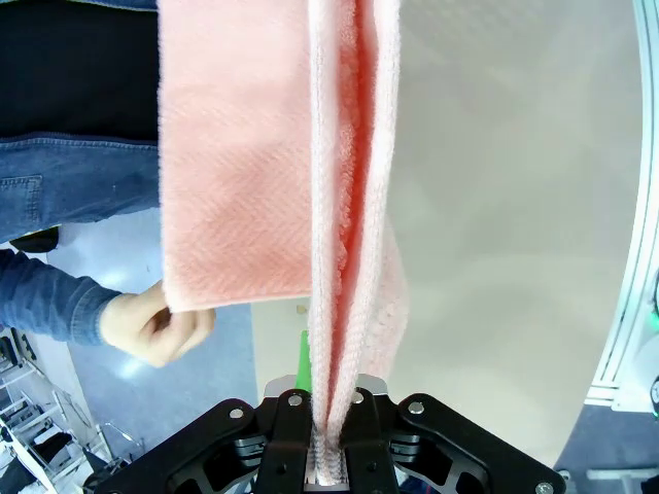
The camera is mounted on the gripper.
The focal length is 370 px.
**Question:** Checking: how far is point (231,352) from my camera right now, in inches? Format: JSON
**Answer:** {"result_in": 76.9}

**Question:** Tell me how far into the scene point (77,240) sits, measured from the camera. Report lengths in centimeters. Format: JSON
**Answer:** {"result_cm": 230.7}

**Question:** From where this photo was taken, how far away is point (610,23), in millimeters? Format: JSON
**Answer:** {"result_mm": 328}

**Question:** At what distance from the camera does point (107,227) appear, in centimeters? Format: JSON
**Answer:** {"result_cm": 212.1}

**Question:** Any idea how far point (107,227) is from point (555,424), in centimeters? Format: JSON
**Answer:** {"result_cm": 247.0}

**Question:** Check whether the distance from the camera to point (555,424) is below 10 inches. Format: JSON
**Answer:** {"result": false}

